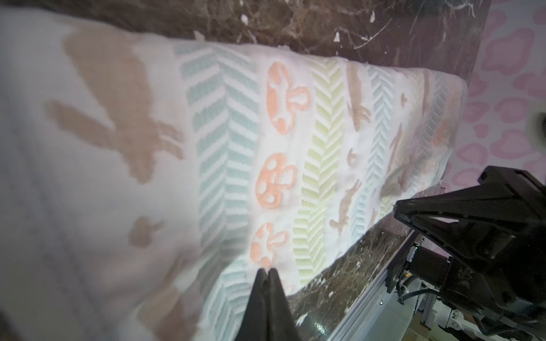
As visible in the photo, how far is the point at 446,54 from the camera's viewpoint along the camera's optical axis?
302 mm

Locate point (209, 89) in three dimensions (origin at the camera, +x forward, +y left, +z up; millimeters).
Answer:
(67, 20, 26)

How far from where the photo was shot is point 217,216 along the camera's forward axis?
0.082 meters

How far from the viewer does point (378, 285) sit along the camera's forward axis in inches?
14.57

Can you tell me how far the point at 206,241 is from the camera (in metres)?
0.081

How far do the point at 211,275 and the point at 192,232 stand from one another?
28 mm

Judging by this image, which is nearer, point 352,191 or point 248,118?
point 248,118

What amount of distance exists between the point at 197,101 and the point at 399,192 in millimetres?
242

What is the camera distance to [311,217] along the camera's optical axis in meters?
0.126

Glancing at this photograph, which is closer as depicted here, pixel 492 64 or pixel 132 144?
pixel 132 144

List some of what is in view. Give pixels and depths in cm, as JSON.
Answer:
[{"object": "cloth", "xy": [225, 148], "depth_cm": 7.5}]

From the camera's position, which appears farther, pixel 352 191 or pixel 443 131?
pixel 443 131

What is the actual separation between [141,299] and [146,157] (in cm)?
4.5

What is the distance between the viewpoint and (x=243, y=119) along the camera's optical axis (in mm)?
77

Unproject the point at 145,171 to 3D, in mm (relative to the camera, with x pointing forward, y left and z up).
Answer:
(57, 36, 0)

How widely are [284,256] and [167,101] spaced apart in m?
0.103

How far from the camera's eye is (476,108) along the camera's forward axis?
519 mm

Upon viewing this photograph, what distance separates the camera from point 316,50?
129mm
